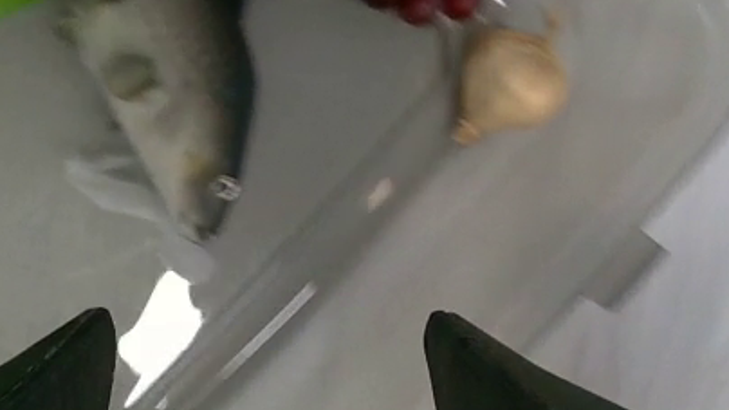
### The small garlic bulb seen at (511, 82) is on the left or the right of the end effector?
Pretty sure it's right.

### Is the grey toy fish seen at (156, 35) on the gripper's line, within 34 millimeters? (yes/no)
no

### Left of the end effector or right of it, where's the tray seen at (686, 145)?
It's right for the tray seen at (686, 145).

